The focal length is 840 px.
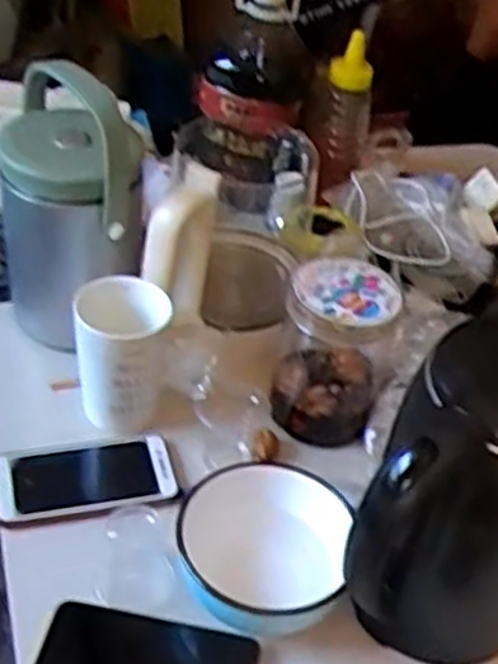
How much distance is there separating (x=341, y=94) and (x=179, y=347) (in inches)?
15.28

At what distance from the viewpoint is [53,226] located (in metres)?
0.885

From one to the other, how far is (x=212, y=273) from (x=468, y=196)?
0.370 m

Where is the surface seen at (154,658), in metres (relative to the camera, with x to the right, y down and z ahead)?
(-0.077, 0.266, 0.670)

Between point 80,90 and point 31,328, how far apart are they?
0.242 m

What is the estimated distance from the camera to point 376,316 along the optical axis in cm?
71.4

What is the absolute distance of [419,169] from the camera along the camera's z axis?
119.1 centimetres

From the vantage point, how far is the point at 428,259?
969 millimetres

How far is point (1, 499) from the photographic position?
0.705m

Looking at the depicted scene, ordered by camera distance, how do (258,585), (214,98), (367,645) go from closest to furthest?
(367,645) < (258,585) < (214,98)

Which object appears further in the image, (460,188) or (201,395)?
(460,188)

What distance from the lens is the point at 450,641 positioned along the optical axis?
0.623 m

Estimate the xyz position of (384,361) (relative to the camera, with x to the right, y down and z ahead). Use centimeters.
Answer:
(12.6, 2.8, 78.9)

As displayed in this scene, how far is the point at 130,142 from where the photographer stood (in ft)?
2.798

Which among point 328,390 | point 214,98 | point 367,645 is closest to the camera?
point 367,645

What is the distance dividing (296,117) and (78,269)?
338mm

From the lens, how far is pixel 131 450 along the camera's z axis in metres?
0.755

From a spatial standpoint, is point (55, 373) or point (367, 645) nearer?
point (367, 645)

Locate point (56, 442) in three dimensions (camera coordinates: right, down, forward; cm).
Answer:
(-17.3, 9.9, 75.4)

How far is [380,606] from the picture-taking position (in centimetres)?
59.5

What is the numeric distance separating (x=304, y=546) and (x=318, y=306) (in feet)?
0.664

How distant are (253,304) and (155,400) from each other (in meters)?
0.154

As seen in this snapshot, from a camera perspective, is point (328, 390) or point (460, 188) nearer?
point (328, 390)
